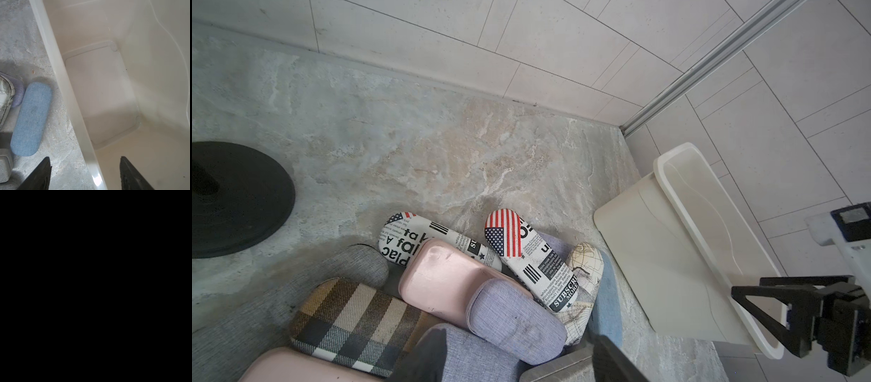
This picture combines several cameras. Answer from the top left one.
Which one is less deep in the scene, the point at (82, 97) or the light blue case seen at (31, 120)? The light blue case seen at (31, 120)
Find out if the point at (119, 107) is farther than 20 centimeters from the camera Yes
